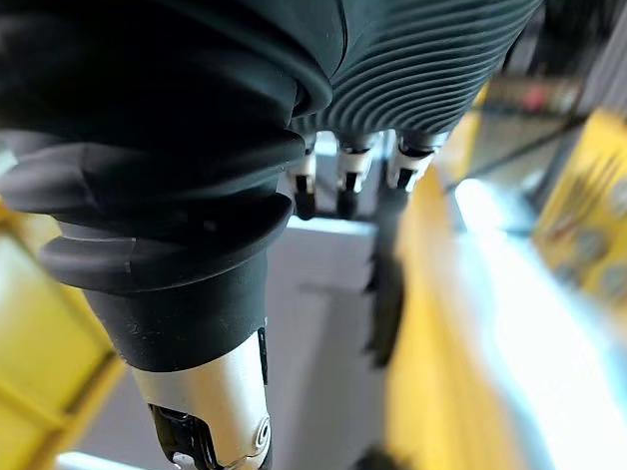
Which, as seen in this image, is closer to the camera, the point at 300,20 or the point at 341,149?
the point at 300,20

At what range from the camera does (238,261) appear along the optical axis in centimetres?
6.0

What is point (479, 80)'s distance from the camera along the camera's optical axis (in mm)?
97

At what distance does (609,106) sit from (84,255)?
1.43m

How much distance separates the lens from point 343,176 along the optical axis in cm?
17.3

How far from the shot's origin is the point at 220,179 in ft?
0.17

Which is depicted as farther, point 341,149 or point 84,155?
point 341,149

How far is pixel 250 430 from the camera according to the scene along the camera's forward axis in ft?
0.26

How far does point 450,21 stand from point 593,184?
0.95m

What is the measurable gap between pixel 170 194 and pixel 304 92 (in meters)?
0.04

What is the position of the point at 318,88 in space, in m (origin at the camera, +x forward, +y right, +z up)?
(0.065, 0.001, 0.031)

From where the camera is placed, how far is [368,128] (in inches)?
4.33

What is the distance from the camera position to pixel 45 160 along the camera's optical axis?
4.6 centimetres

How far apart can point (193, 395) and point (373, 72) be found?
9.5 cm

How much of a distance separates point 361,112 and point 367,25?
3.3cm

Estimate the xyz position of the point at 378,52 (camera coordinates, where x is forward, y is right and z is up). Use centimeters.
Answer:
(7.8, 1.6, 4.6)

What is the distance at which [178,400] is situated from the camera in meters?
0.07

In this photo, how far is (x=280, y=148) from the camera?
0.06 metres

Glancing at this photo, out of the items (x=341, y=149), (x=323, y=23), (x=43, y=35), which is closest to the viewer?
(x=43, y=35)

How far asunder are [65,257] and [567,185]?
1100mm

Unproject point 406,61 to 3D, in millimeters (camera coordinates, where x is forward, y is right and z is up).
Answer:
(83, 25, 46)

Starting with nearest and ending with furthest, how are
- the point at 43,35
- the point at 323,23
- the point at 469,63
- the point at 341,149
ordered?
the point at 43,35, the point at 323,23, the point at 469,63, the point at 341,149

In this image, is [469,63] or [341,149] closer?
[469,63]
